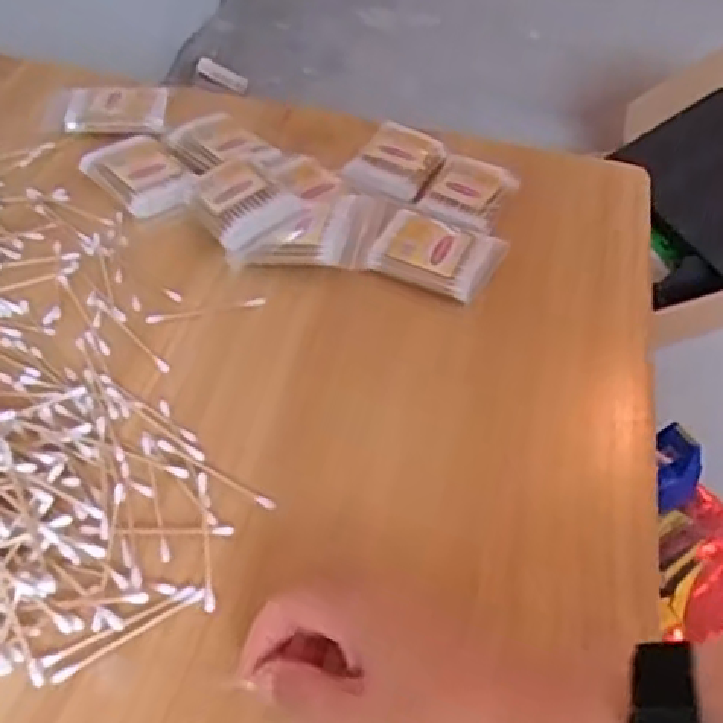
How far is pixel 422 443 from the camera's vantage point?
19.25 inches

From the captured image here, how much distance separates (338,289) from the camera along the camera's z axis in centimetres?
56.0

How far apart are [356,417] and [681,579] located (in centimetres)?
66.9

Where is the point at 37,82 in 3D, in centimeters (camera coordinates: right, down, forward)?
(-26.9, -23.2, 72.9)

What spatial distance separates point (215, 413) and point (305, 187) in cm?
19.8

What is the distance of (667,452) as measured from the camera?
1.05 meters

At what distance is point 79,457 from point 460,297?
0.806 feet

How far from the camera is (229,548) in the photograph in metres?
0.44

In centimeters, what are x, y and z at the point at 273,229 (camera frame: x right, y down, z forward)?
(-5.7, -8.6, 56.9)

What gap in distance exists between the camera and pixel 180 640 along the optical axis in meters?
0.41

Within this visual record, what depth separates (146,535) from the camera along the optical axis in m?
0.44

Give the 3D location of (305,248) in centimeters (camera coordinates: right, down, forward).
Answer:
(-3.6, -7.3, 56.8)

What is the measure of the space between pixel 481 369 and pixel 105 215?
11.02 inches

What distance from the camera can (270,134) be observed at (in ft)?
2.24

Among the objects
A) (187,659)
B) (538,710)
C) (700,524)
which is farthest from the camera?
(700,524)

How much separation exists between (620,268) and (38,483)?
1.287 ft

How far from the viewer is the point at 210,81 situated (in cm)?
176.0

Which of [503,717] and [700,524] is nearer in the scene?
[503,717]

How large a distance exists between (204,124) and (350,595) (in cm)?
42.2

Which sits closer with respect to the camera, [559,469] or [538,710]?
[538,710]

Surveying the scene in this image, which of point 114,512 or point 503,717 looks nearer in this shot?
point 503,717

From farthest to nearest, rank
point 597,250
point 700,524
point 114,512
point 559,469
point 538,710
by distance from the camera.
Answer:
1. point 700,524
2. point 597,250
3. point 559,469
4. point 114,512
5. point 538,710

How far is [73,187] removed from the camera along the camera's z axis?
62.7cm
